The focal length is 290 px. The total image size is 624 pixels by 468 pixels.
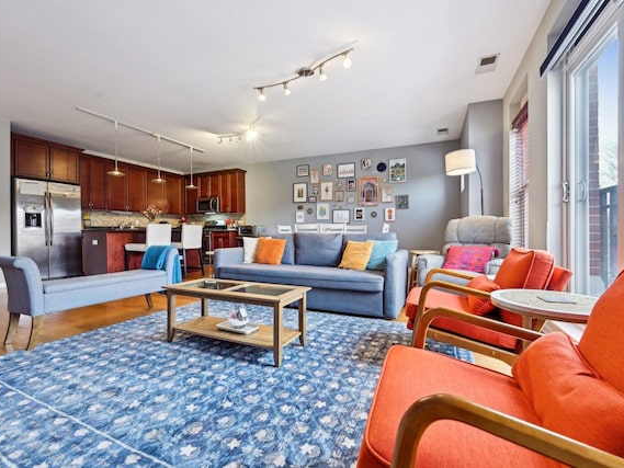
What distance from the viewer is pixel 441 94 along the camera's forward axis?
345 centimetres

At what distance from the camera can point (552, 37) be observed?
7.08 ft

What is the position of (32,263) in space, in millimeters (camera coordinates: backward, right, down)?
(-2074, -1977, 209)

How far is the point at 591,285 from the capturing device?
1918 millimetres

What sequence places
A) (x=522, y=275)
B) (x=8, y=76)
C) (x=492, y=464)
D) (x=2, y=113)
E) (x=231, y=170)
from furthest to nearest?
(x=231, y=170)
(x=2, y=113)
(x=8, y=76)
(x=522, y=275)
(x=492, y=464)

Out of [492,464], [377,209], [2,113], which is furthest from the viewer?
[377,209]

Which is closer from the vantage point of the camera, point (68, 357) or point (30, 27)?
point (68, 357)

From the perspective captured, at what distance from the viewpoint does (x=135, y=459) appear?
1078 millimetres

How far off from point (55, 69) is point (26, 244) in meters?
3.06

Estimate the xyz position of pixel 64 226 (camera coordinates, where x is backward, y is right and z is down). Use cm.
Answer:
(-495, -419, -13)

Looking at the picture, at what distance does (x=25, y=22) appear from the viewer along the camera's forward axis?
87.9 inches

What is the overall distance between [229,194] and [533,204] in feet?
19.5

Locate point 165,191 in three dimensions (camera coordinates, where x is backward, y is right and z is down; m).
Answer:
(-7.00, -3.53, -1.03)

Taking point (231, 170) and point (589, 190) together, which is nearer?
point (589, 190)

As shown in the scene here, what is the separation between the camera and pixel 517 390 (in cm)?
88

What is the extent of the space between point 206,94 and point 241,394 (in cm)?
323

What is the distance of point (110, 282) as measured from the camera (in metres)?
2.52

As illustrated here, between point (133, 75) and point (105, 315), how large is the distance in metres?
2.46

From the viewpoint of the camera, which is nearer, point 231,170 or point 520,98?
point 520,98

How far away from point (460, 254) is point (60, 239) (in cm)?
605

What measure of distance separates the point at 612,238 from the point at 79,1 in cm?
381

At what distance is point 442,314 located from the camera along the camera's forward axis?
1175 mm

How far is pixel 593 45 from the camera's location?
1710 millimetres
